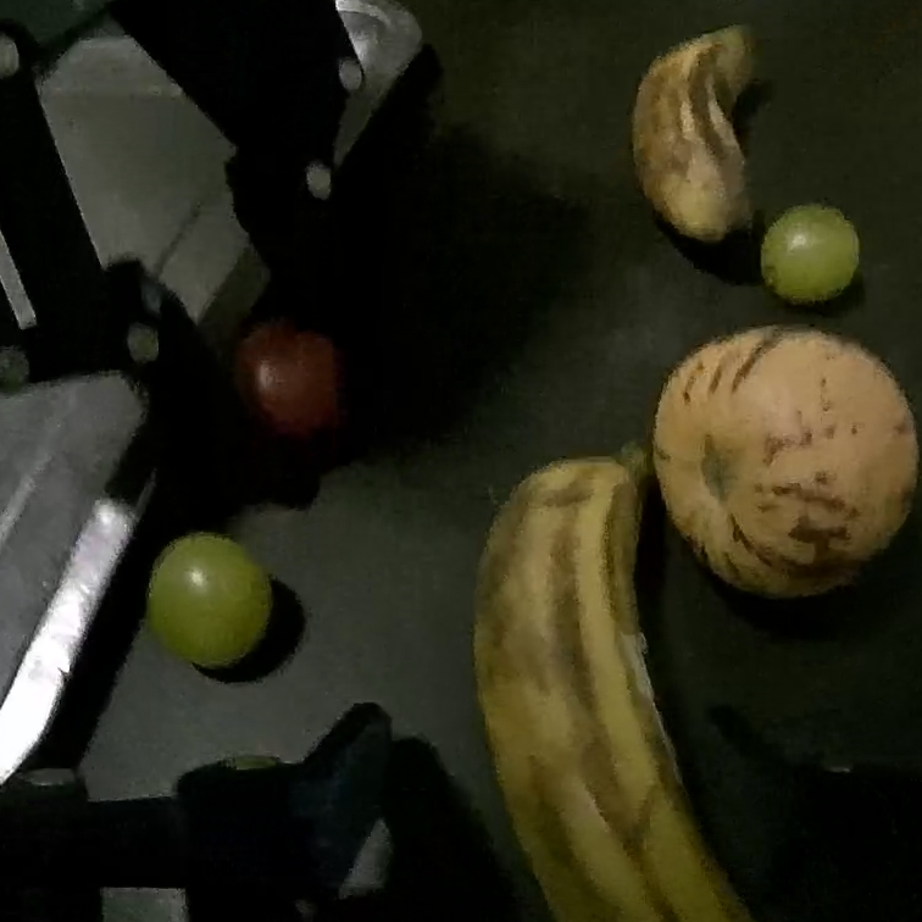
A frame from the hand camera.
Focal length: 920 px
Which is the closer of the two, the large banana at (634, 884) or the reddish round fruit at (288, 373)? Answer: Should be the large banana.
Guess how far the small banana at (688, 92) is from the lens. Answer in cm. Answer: About 24.1 cm.
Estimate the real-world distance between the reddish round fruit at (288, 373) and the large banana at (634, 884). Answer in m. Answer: 0.124 m or so.
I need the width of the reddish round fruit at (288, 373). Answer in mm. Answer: The reddish round fruit at (288, 373): about 23 mm.
